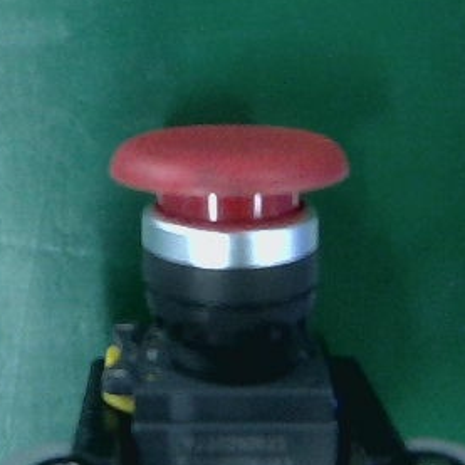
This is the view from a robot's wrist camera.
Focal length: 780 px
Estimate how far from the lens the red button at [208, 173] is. 13 centimetres
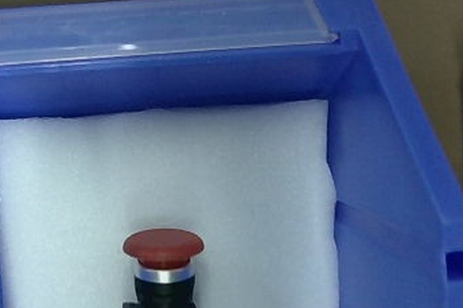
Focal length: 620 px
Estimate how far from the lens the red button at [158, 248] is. 28 centimetres
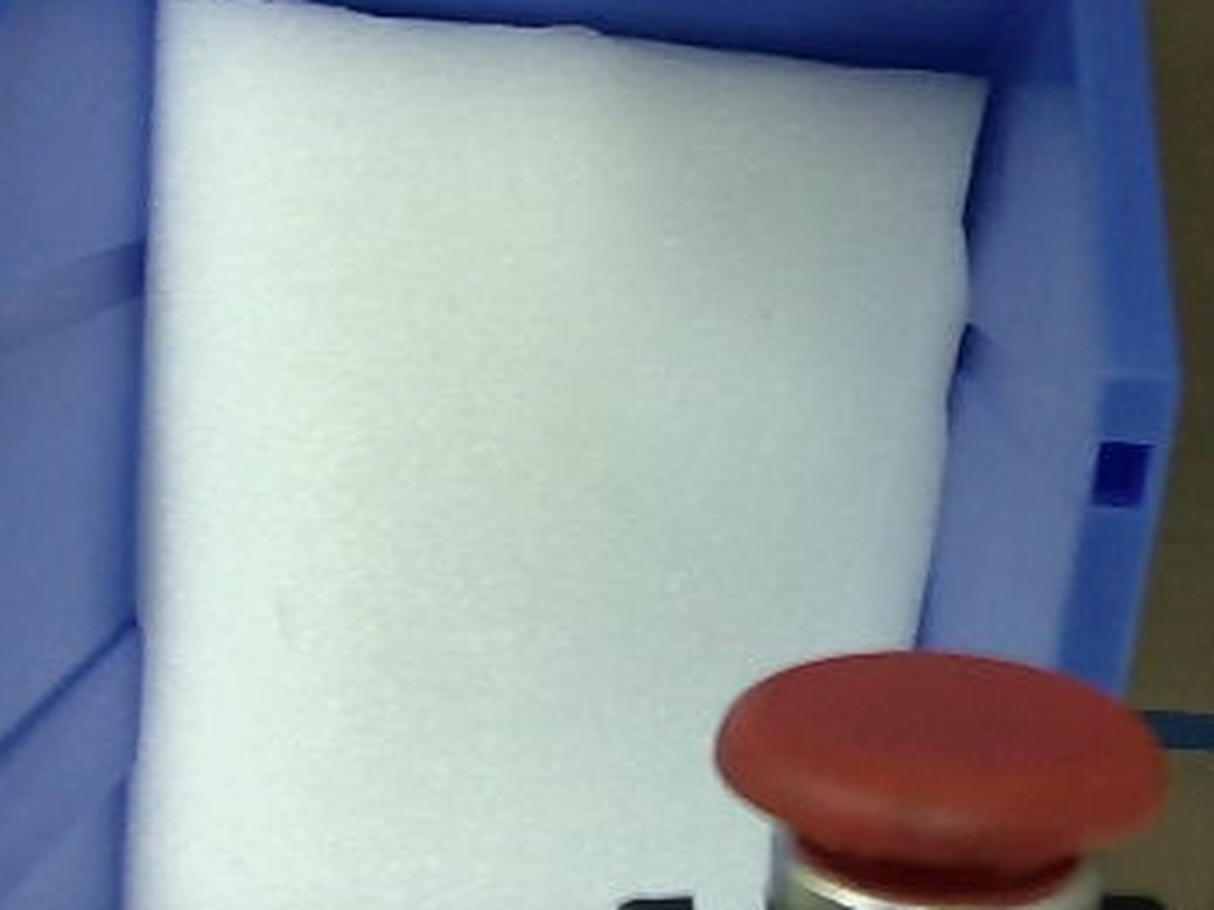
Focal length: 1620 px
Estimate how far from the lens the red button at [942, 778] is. 14 centimetres
